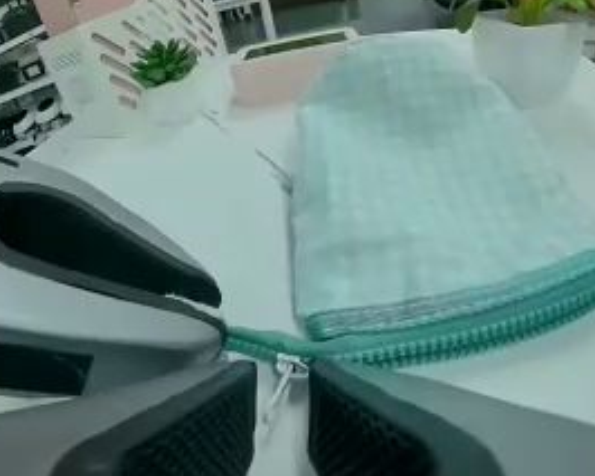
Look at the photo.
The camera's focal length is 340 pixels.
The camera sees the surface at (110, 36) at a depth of 11.4 in.
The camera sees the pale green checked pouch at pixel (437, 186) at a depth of 5.8 in.
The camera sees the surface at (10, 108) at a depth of 96.2 in.
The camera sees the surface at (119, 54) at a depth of 12.1 in.
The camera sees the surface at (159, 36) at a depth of 13.9 in.
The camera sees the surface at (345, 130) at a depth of 7.1 in.
